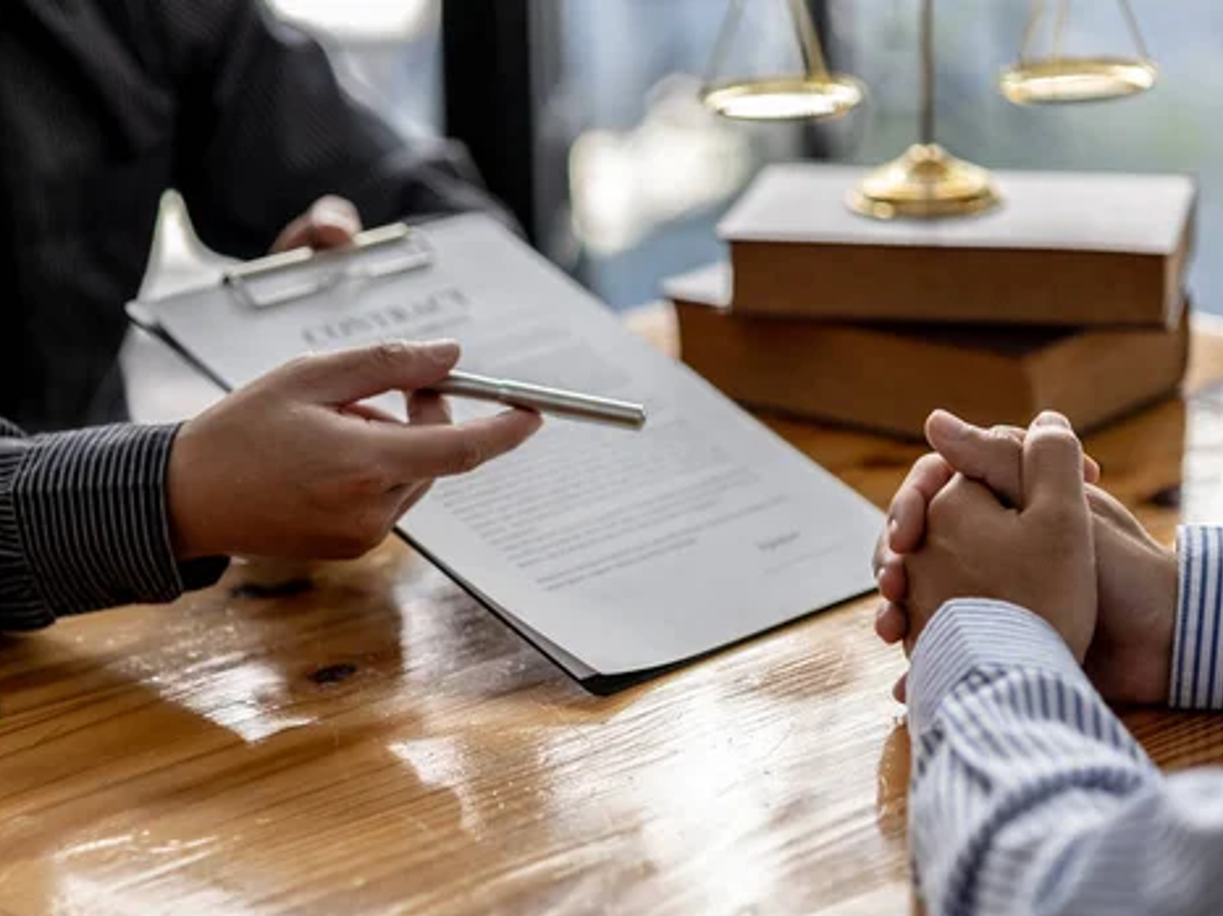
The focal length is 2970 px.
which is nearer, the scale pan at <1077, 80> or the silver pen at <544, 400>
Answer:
The silver pen.
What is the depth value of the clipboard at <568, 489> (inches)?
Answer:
The camera is 56.2 inches from the clipboard at <568, 489>.
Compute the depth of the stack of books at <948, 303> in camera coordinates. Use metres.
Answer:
Around 1.556 metres.
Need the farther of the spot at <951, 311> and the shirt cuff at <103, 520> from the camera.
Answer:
Probably the spot at <951, 311>.
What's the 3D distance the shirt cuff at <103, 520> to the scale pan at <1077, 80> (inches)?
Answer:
The distance is about 23.4 inches.
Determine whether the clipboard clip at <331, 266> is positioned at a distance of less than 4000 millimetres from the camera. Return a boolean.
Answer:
True
